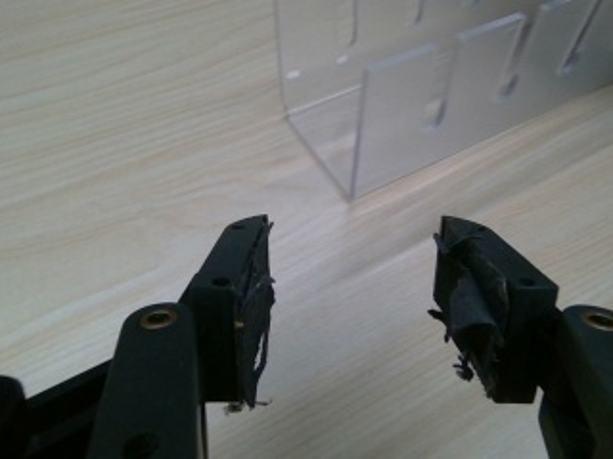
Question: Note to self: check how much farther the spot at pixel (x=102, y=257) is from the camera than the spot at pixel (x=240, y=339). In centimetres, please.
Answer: around 10.0 cm

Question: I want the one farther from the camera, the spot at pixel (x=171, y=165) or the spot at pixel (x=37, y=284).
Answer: the spot at pixel (x=171, y=165)

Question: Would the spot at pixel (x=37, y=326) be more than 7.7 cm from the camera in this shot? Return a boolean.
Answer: true

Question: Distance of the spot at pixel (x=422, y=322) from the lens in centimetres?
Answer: around 15.8 cm

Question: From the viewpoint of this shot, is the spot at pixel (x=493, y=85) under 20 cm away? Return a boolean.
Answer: true

